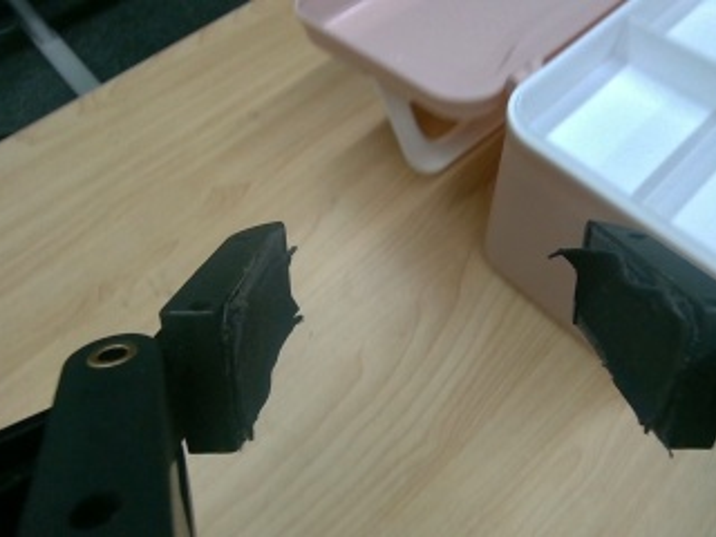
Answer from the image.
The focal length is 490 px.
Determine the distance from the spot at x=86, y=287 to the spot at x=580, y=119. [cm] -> 32.8 centimetres
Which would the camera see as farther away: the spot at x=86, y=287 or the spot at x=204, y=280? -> The spot at x=86, y=287
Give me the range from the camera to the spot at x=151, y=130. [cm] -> 41.3 centimetres
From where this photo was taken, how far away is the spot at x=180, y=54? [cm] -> 45.7 centimetres
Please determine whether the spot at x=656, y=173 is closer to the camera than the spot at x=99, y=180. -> Yes
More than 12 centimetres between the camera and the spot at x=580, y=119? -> Yes
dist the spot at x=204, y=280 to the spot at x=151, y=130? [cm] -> 37.5 centimetres
